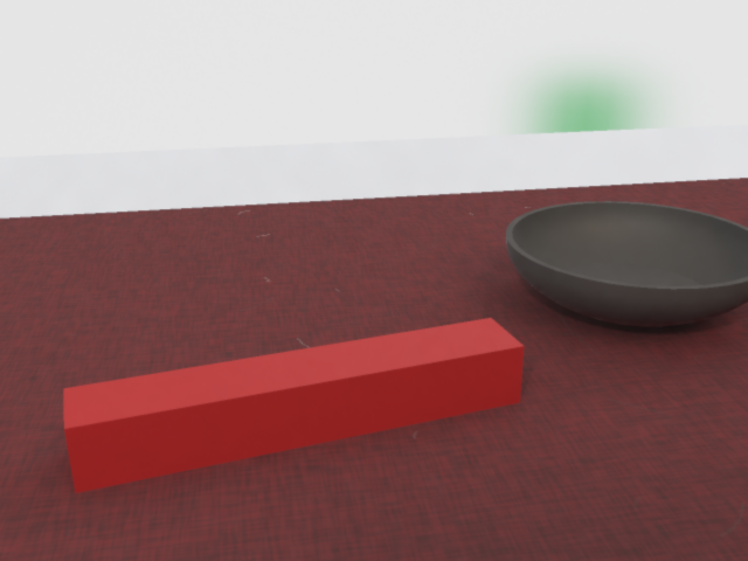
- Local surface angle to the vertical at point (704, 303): 20 degrees
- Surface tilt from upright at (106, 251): 90 degrees
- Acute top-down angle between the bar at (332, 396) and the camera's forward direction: 70 degrees
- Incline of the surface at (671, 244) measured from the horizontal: 44 degrees
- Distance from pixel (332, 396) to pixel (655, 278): 20.7cm
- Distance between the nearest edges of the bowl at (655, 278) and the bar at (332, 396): 4.2cm
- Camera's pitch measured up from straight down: 68 degrees
